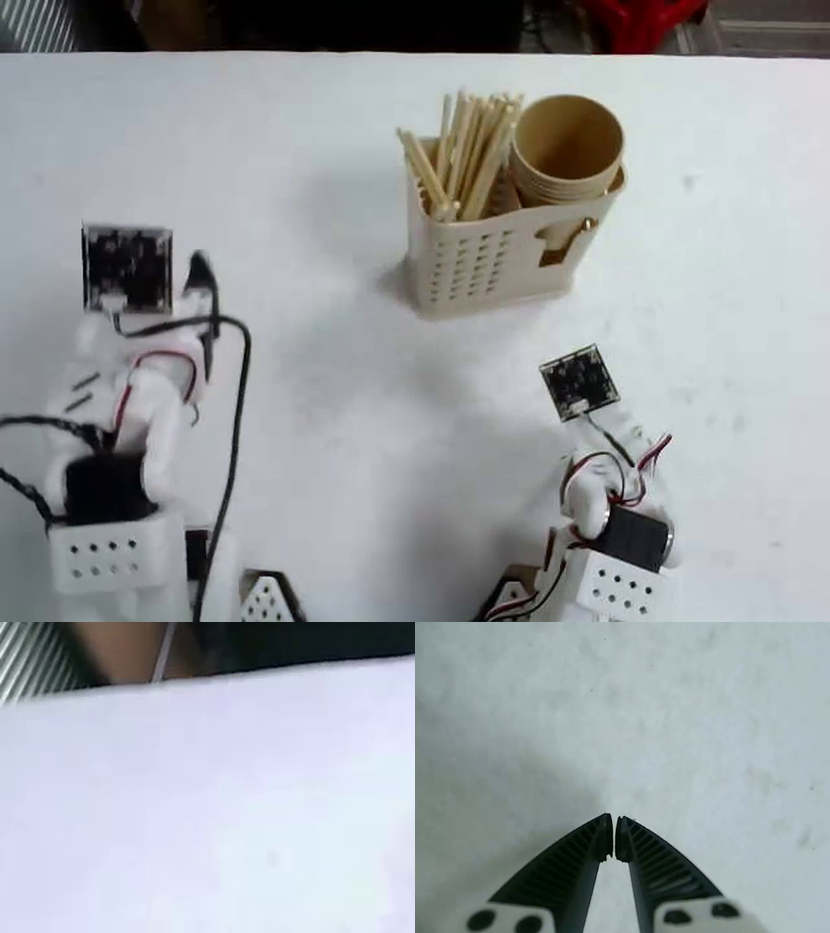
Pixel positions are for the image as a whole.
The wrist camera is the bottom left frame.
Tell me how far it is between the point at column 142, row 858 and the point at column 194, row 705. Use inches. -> roughly 4.5 in
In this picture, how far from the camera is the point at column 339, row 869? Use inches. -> I'd estimate 12.2 in.
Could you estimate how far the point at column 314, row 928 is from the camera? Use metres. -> Its depth is about 0.287 m.
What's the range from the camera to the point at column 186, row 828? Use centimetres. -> Maybe 34.4 cm.
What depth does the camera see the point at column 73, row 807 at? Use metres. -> It's roughly 0.370 m from the lens.
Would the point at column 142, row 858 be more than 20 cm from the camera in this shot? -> Yep
